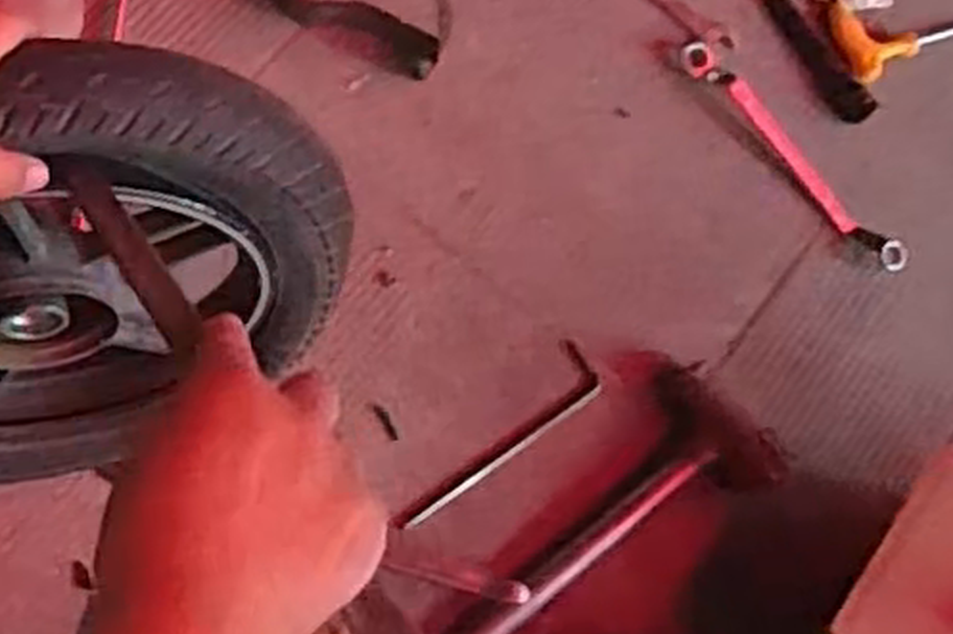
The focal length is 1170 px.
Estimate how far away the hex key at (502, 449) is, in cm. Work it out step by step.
Edges: (580, 346), (405, 531)
Real span ≈ 17.7 cm
Span in the image = √((580 − 405)² + (531 − 346)²) = 255 px
Distance from the camera = focal length × real span ÷ span in the image = 1170 × 17.7 ÷ 255 = 81.2 cm
